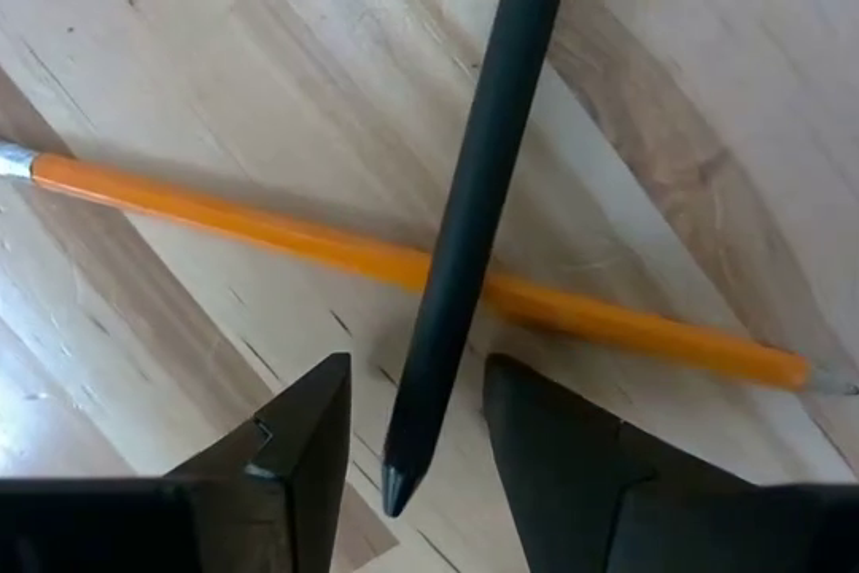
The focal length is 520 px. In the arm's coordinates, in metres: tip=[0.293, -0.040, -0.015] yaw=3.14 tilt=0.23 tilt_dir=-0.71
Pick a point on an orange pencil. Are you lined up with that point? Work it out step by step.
Orange pencil: pixel (379, 253)
Where the gripper would land: (429, 381)
Offset right in the picture: about -0.010 m
Offset up in the picture: about 0.027 m
Picture right, in the arm's axes = (cos(yaw), sin(yaw)) = (cos(3.14), sin(3.14)) = (-1.000, 0.002)
Picture up, in the arm's axes = (-sin(yaw), cos(yaw)) = (-0.002, -1.000)
Move = offset right * picture right + offset up * picture up = -0.010 * (-1.000, 0.002) + 0.027 * (-0.002, -1.000) = (0.010, -0.027) m
Goal = tip + move = (0.293, -0.040) + (0.010, -0.027) = (0.303, -0.067) m
Length of the move = sqrt(0.010^2 + (-0.027)^2) = 0.029 m
Lined up (within 0.02 m)? 0.029 >= 0.02, so no
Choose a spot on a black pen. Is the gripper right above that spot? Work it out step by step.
Black pen: pixel (462, 253)
Where the gripper would land: (429, 381)
Offset right in the picture: about 0.006 m
Offset up in the picture: about 0.029 m
Picture right, in the arm's axes = (cos(yaw), sin(yaw)) = (cos(3.14), sin(3.14)) = (-1.000, 0.002)
Picture up, in the arm's axes = (-sin(yaw), cos(yaw)) = (-0.002, -1.000)
Move = offset right * picture right + offset up * picture up = 0.006 * (-1.000, 0.002) + 0.029 * (-0.002, -1.000) = (-0.006, -0.029) m
Goal = tip + move = (0.293, -0.040) + (-0.006, -0.029) = (0.287, -0.069) m
Length of the move = sqrt((-0.006)^2 + (-0.029)^2) = 0.030 m
Lined up (within 0.02 m)? 0.030 >= 0.02, so no
